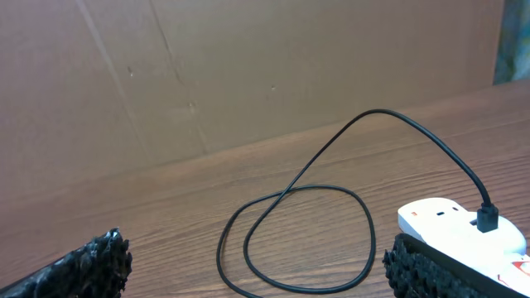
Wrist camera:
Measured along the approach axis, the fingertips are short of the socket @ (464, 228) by 11 centimeters.
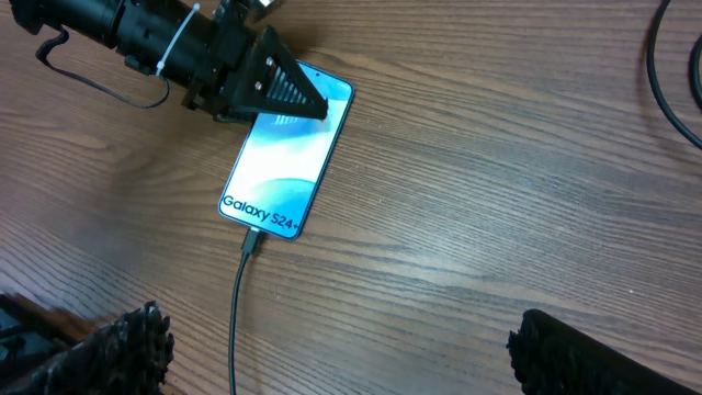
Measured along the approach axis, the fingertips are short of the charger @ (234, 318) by 18 centimeters.
